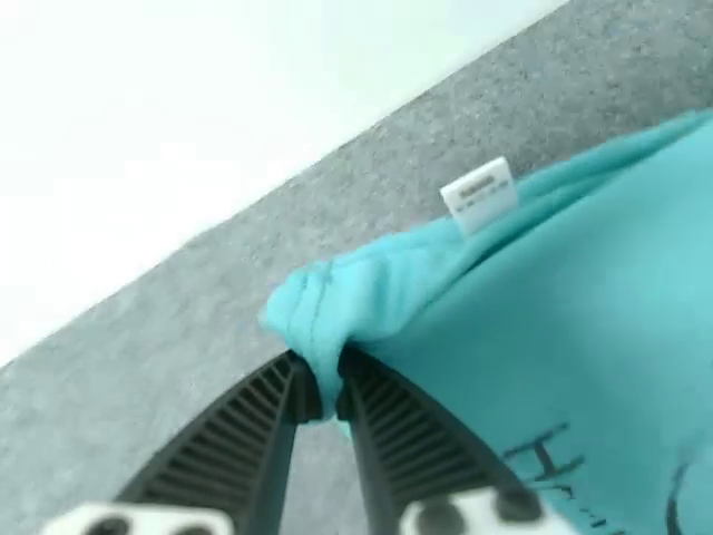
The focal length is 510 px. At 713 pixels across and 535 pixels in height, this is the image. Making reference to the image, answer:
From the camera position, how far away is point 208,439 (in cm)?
9.5

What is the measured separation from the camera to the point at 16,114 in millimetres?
313

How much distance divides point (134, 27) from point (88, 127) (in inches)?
2.63

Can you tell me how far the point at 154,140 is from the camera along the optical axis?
32.4 centimetres

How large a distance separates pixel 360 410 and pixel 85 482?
28.9 cm

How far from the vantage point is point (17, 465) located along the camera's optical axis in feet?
1.09

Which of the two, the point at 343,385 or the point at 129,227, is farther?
the point at 129,227

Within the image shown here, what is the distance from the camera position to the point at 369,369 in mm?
120

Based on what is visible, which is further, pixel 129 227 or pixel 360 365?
pixel 129 227

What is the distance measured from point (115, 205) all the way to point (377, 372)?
27.7 cm

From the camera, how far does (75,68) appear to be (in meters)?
0.31

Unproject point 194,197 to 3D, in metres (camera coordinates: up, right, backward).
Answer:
(0.044, -0.103, -0.346)

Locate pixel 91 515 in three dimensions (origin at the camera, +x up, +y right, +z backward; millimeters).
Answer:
(-36, -36, -72)

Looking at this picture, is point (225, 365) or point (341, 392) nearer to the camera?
point (341, 392)

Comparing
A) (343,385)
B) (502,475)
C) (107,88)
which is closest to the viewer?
(502,475)

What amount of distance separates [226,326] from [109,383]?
87 millimetres

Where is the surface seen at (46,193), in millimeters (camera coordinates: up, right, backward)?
(44, -191, -325)

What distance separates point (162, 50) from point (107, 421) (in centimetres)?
23.4

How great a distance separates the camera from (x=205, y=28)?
0.989ft

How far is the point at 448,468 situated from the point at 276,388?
0.04 m

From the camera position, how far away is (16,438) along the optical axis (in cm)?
33.7

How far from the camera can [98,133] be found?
317 millimetres

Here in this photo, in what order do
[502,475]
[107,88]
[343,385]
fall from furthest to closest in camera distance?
1. [107,88]
2. [343,385]
3. [502,475]
